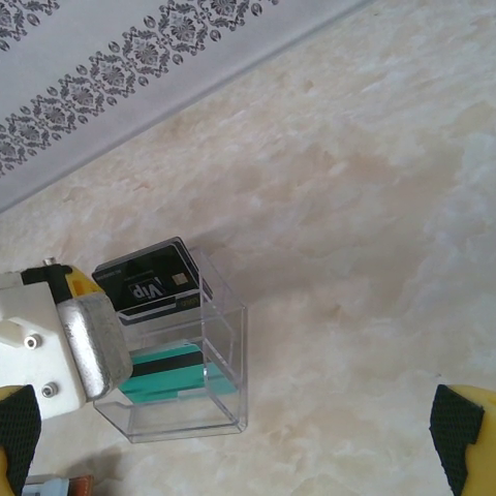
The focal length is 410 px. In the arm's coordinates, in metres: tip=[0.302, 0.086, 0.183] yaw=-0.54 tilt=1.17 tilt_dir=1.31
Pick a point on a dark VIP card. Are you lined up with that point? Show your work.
Dark VIP card: at (152, 283)
Going straight down, the gripper lands at: (411, 484)
Gap right in the image: about -0.142 m
Gap up in the image: about 0.138 m
Image right, in the arm's axes = (cos(yaw), sin(yaw)) = (cos(-0.54), sin(-0.54)) = (0.858, -0.514)
Image up, in the arm's axes = (-sin(yaw), cos(yaw)) = (0.514, 0.858)
Move = gap right * image right + gap up * image up = -0.142 * (0.858, -0.514) + 0.138 * (0.514, 0.858) = (-0.051, 0.191) m
Goal = tip + move = (0.302, 0.086) + (-0.051, 0.191) = (0.251, 0.277) m
Length of the move = sqrt((-0.051)^2 + 0.191^2) = 0.198 m
Lined up (within 0.02 m)? 0.198 >= 0.02, so no
